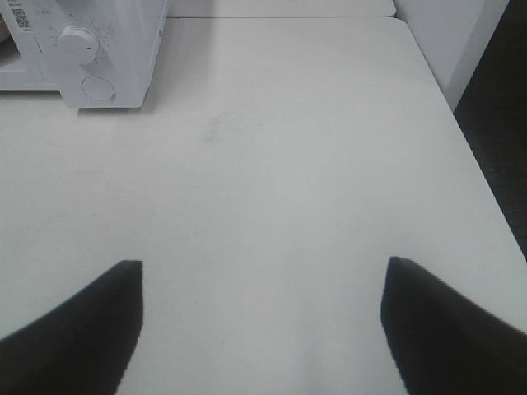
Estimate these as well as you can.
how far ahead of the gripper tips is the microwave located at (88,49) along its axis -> 0.352 m
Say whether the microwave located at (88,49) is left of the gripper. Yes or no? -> yes
